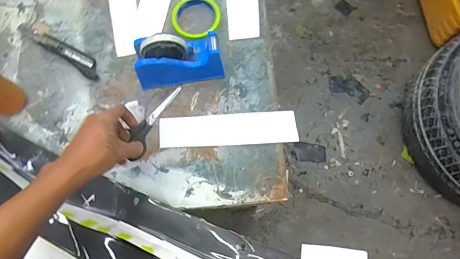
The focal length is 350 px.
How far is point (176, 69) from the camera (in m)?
0.609
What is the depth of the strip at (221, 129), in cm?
64.7
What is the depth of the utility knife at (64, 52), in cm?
70.4
